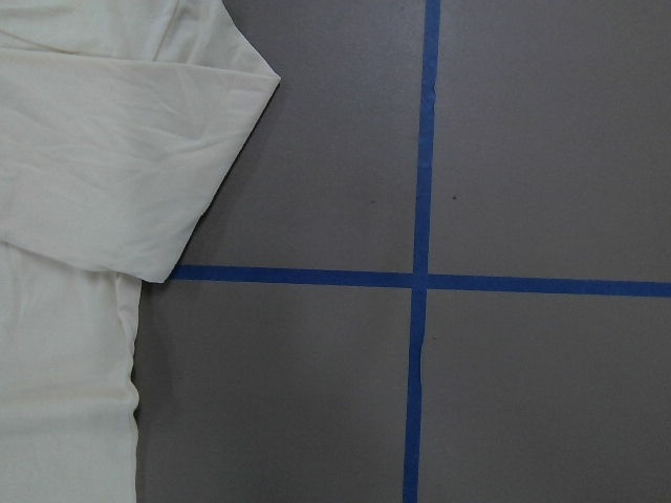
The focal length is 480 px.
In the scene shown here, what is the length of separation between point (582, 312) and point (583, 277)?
24 millimetres

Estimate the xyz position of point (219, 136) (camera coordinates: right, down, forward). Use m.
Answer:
(-0.076, -0.073, 0.313)

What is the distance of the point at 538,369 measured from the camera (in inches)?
12.67

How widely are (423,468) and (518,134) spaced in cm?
23.1

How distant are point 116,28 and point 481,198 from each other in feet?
0.882

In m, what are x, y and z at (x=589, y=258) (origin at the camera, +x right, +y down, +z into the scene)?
(0.169, 0.006, 0.324)

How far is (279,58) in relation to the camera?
0.325 meters

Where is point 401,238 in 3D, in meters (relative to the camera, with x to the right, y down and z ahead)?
(0.043, -0.008, 0.323)

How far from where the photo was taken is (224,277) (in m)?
0.321

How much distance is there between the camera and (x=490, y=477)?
1.051 feet

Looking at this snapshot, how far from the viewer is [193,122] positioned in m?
0.314

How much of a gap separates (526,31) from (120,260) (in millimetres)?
306

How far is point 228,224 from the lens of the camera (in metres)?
0.322

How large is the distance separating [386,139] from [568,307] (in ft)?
0.542

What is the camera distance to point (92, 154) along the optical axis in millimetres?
317

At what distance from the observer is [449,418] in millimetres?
321

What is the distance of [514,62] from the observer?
12.82 inches

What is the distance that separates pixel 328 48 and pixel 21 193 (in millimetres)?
224
